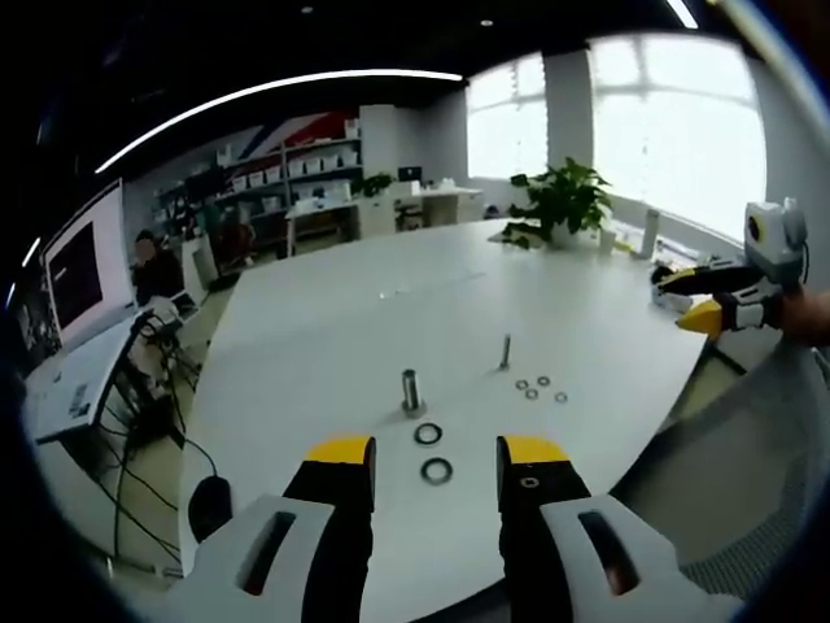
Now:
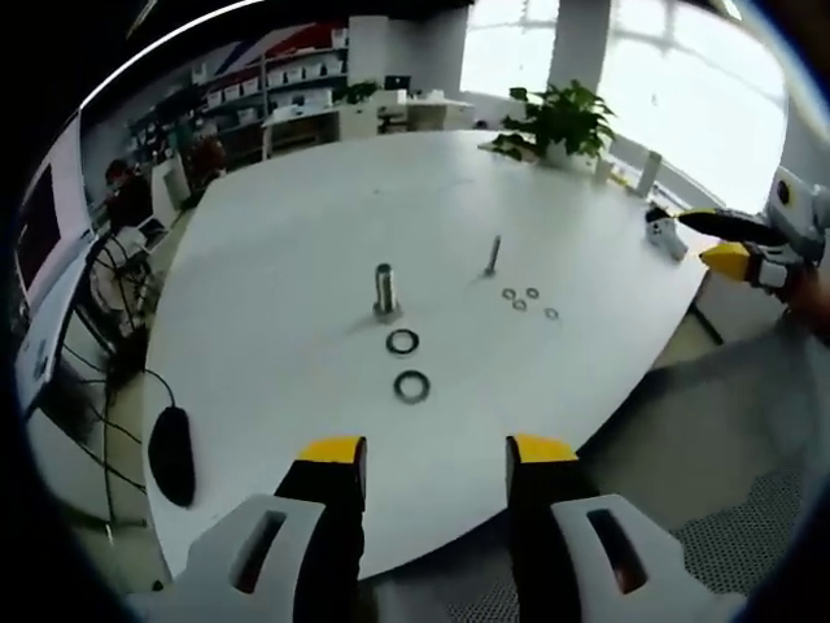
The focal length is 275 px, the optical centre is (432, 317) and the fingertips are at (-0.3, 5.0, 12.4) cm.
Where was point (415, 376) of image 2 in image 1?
[439, 462]
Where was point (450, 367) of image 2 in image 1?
[471, 453]
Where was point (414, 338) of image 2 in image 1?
[438, 430]
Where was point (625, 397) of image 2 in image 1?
[633, 462]
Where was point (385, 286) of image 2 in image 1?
[411, 387]
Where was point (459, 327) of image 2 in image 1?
[478, 419]
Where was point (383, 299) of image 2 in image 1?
[409, 398]
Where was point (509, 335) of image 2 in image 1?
[522, 422]
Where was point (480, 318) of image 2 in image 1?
[496, 409]
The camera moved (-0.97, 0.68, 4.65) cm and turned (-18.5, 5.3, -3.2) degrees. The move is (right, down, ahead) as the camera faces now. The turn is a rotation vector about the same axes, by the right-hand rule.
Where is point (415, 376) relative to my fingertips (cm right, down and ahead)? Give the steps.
Same point in image 1: (439, 462)
Lens distortion: too large to triangulate
Depth by eye ≈ 26.6 cm
Right of the camera = (x - centre x) * depth / focal length = (415 - 432) * 26.6 / 275 = -1.6 cm
Down from the camera = (y - centre y) * depth / focal length = (376 - 317) * 26.6 / 275 = 5.7 cm
From the fingertips = (right, down, depth) - fingertips = (-1.6, 5.7, 26.6) - (-0.3, 5.0, 12.4) = (-1.3, 0.7, 14.2) cm
Between the fingers? no
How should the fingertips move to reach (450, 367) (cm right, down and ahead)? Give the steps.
Same point in image 1: (471, 453)
Lens distortion: too large to triangulate
Depth by eye ≈ 27.5 cm
Right of the camera = (x - centre x) * depth / focal length = (450 - 432) * 27.5 / 275 = 1.8 cm
Down from the camera = (y - centre y) * depth / focal length = (367 - 317) * 27.5 / 275 = 5.0 cm
From the fingertips = (right, down, depth) - fingertips = (1.8, 5.0, 27.5) - (-0.3, 5.0, 12.4) = (2.1, 0.0, 15.1) cm
Between the fingers? no
